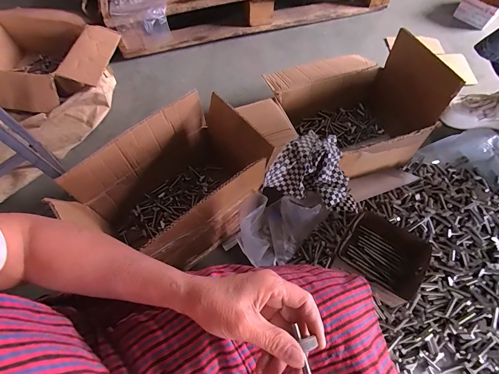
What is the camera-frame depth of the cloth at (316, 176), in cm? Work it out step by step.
Edges: (264, 179), (349, 179)
Real span across the line of sight: about 19.8 cm
Apparent span = 349 - 264 = 85 px
Focal length: about 290 px
Distance from the camera = focal length * real span / apparent span = 290 * 19.8 / 85 = 67.6 cm
